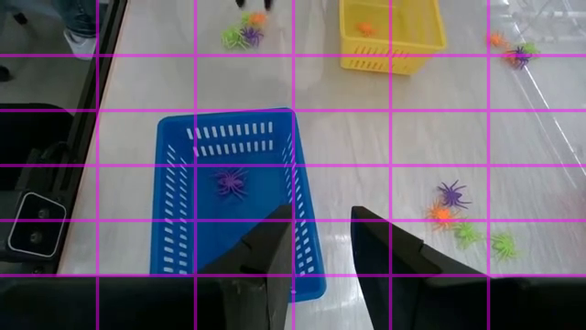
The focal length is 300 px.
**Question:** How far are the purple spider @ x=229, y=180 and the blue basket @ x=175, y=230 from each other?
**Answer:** 69 mm

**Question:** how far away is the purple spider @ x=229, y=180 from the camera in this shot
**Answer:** 279 mm

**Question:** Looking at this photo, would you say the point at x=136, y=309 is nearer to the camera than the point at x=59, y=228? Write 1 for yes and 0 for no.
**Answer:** 1

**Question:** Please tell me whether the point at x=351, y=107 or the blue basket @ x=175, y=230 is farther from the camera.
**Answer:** The point at x=351, y=107

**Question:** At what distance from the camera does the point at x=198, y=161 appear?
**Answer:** 284 mm

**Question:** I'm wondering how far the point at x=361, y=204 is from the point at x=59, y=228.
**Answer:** 259 mm

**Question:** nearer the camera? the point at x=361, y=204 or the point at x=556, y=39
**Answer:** The point at x=361, y=204

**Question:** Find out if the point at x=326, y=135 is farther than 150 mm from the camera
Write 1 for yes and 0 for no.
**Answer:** 1

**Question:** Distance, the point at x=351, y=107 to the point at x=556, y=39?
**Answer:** 342 mm

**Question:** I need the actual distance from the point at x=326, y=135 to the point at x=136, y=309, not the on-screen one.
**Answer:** 292 mm

